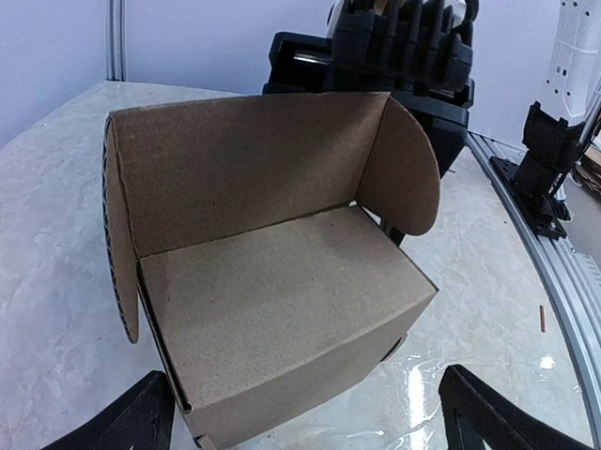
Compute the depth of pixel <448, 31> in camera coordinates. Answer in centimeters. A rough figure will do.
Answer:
6 cm
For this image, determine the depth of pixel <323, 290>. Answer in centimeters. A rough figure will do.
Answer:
12 cm
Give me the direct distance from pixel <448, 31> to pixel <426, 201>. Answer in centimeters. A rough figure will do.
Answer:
8 cm
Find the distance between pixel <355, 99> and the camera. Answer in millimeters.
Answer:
119 mm
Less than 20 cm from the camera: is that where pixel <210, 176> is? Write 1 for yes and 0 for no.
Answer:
1
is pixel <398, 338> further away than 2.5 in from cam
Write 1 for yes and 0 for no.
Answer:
1
